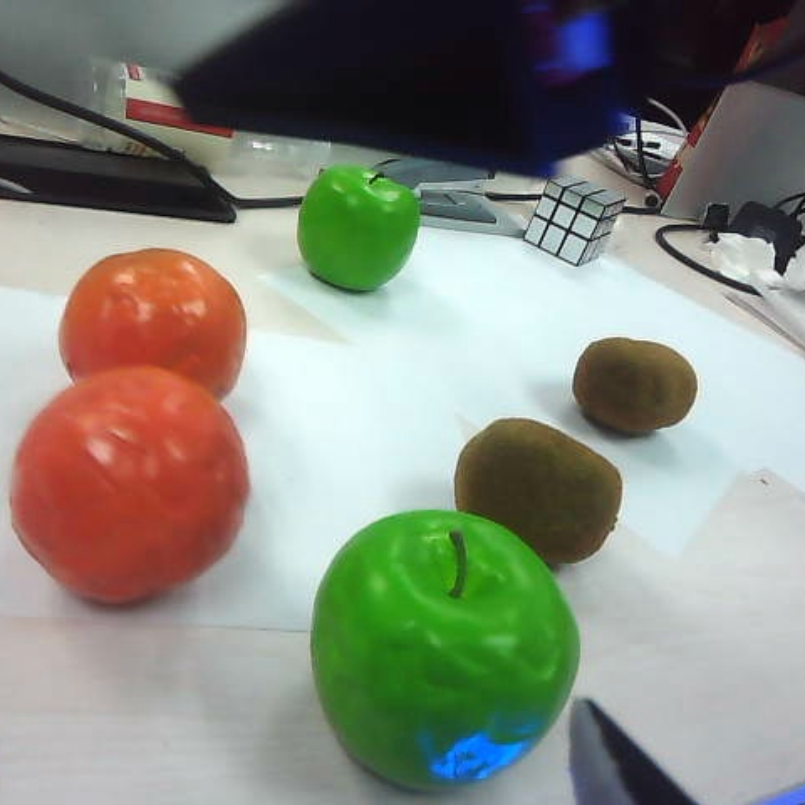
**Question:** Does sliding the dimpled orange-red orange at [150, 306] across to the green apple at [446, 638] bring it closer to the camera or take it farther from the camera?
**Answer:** Closer.

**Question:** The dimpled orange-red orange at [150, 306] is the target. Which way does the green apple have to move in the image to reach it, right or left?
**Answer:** Left.

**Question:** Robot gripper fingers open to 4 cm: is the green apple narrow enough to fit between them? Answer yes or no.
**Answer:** No.

